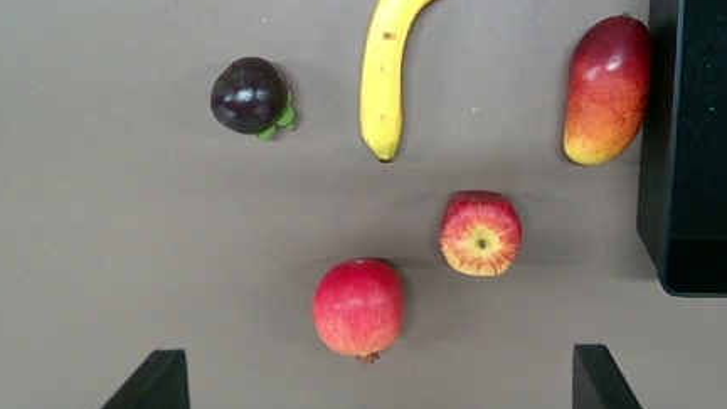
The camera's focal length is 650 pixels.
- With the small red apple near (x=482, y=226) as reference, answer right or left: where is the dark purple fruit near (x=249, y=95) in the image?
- left
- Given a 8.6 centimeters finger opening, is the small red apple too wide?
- no
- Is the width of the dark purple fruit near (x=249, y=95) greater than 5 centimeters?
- yes
